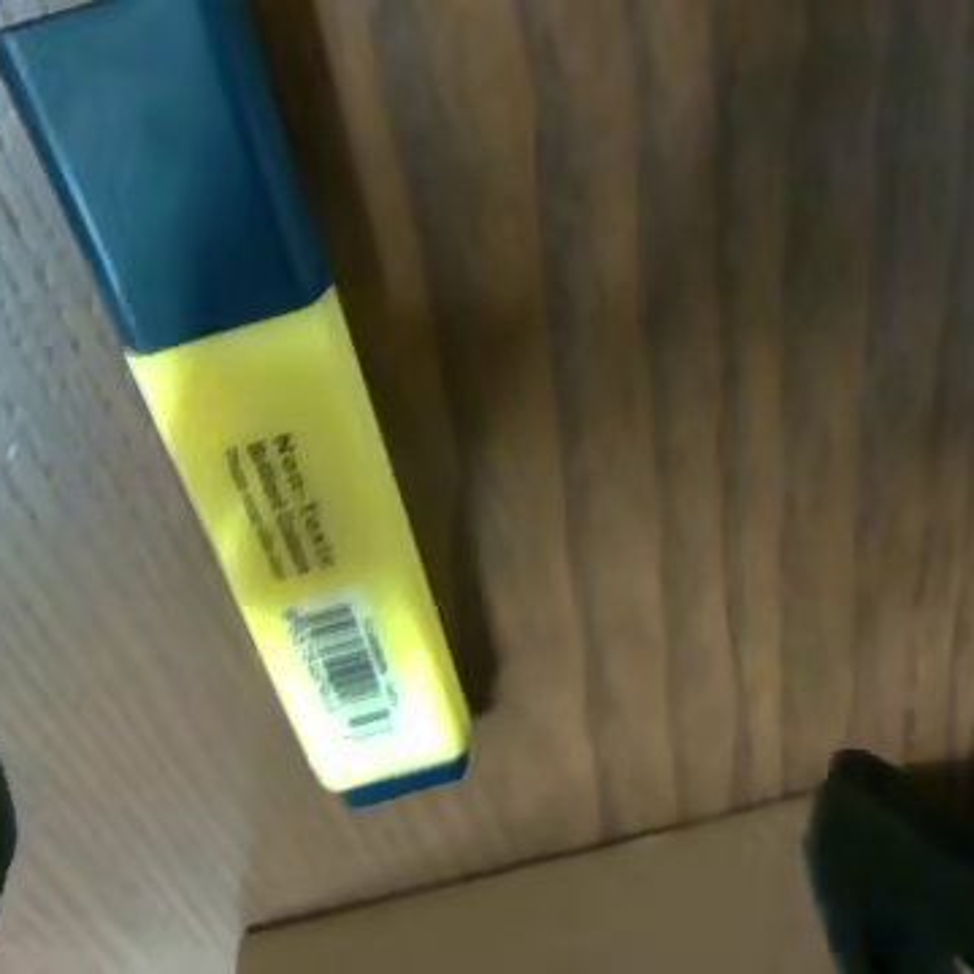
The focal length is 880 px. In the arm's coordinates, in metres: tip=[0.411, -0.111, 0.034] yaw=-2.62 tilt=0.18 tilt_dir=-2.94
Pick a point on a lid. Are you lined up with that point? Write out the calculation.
Lid: pixel (133, 71)
Spot straight below the gripper: (359, 638)
Error right in the image ≈ -0.021 m
Error up in the image ≈ 0.070 m
Image right, in the arm's axes = (cos(yaw), sin(yaw)) = (cos(-2.62), sin(-2.62)) = (-0.867, -0.498)
Image up, in the arm's axes = (-sin(yaw), cos(yaw)) = (0.498, -0.867)
Move = error right × image right + error up × image up = -0.021 × (-0.867, -0.498) + 0.070 × (0.498, -0.867) = (0.053, -0.050) m
New position = tip + move = (0.411, -0.111) + (0.053, -0.050) = (0.464, -0.161) m
Distance to move = √(0.053² + (-0.050)²) = 0.073 m
Lined up (within 0.02 m)? 0.073 ≥ 0.02, so no
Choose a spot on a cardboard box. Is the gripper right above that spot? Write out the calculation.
Cardboard box: pixel (675, 902)
Spot straight below the gripper: (359, 638)
Error right in the image ≈ 0.057 m
Error up in the image ≈ -0.068 m
Image right, in the arm's axes = (cos(yaw), sin(yaw)) = (cos(-2.62), sin(-2.62)) = (-0.867, -0.498)
Image up, in the arm's axes = (-sin(yaw), cos(yaw)) = (0.498, -0.867)
Move = error right × image right + error up × image up = 0.057 × (-0.867, -0.498) + (-0.068) × (0.498, -0.867) = (-0.083, 0.031) m
New position = tip + move = (0.411, -0.111) + (-0.083, 0.031) = (0.328, -0.080) m
Distance to move = √((-0.083)² + 0.031²) = 0.089 m
Lined up (within 0.02 m)? 0.089 ≥ 0.02, so no
